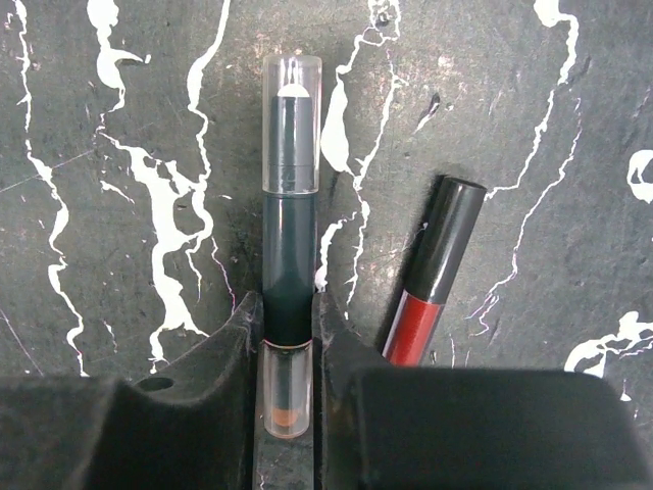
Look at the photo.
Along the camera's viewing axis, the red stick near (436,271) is 14 centimetres out.
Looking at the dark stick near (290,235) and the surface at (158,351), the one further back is the surface at (158,351).
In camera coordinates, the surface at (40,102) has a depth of 13 centimetres.
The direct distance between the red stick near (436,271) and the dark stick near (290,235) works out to 5 centimetres.
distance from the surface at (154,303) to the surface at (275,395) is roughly 5 centimetres
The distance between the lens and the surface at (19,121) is 13 centimetres.
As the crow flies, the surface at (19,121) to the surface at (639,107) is 19 centimetres.
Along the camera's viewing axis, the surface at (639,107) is 14 centimetres out.
